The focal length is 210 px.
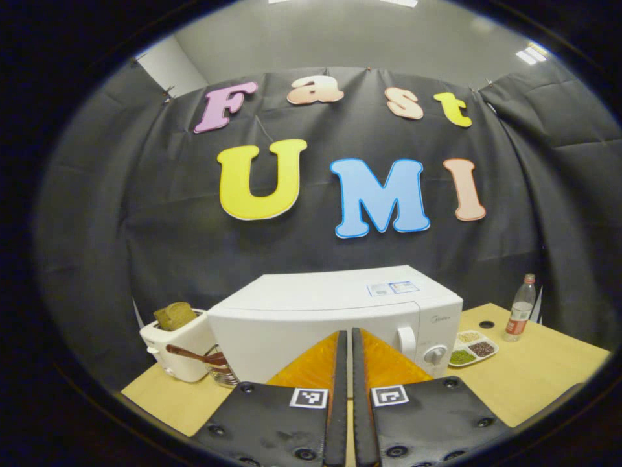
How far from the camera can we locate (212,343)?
0.476 m

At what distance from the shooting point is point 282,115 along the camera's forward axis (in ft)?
2.520

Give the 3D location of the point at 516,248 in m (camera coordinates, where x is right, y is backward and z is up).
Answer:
(0.953, -0.606, -0.077)

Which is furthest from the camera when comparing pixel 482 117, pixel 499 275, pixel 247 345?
pixel 482 117

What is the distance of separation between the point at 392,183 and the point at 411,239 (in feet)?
0.820

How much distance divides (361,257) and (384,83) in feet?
3.444

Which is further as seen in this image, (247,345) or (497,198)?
(497,198)

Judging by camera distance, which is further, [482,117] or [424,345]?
[482,117]

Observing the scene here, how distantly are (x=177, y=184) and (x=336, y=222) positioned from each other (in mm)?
681

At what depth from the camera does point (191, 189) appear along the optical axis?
28.01 inches

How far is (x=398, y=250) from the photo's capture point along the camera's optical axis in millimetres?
696

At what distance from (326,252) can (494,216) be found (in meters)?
0.792

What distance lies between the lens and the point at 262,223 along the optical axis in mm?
708

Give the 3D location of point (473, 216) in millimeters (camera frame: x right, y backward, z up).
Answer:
(688, -681, 86)

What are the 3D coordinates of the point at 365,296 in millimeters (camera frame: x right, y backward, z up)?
(94, -340, -127)

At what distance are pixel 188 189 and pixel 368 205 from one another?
27.77 inches

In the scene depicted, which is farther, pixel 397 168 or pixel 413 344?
pixel 397 168

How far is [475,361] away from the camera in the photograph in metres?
0.287

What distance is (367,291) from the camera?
36.5 centimetres

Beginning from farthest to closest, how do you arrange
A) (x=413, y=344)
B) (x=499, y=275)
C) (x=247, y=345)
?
(x=499, y=275)
(x=247, y=345)
(x=413, y=344)

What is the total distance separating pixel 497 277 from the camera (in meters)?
0.618

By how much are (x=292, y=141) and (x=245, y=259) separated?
20.73 inches

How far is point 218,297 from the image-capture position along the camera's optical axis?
68.3 cm
